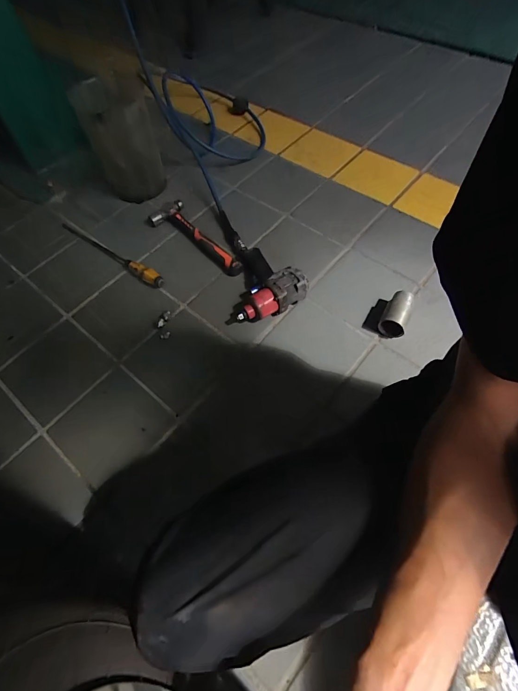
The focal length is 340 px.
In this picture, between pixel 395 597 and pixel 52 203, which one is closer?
pixel 395 597

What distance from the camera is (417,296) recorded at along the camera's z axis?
82.9cm

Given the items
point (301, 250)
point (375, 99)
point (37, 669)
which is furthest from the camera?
point (375, 99)

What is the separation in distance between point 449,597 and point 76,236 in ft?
3.608

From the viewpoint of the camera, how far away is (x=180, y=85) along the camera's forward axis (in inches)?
48.74

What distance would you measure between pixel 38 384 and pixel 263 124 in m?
1.091

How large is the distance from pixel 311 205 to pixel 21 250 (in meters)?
0.842

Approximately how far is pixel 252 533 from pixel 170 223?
876mm

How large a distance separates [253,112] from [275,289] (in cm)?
84.2

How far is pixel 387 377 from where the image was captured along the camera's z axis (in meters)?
0.732

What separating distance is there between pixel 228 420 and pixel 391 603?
1.547 feet

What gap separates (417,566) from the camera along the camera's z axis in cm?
25.6

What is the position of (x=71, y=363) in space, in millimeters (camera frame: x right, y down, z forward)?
(-427, 41, 766)

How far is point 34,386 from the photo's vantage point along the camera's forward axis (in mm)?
739

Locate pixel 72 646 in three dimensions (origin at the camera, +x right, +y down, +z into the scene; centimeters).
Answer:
(-13.9, 22.5, 24.6)

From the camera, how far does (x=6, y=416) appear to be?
29.86 inches

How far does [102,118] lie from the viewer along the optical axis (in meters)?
0.853

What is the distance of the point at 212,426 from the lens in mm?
686

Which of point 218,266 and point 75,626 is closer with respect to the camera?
point 75,626

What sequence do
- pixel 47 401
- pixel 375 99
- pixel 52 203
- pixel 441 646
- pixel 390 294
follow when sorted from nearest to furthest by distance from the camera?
1. pixel 441 646
2. pixel 47 401
3. pixel 390 294
4. pixel 52 203
5. pixel 375 99

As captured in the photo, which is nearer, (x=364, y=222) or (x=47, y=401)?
(x=47, y=401)

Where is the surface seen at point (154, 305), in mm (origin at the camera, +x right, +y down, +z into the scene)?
(-266, -102, 863)

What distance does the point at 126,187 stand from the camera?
1033 mm
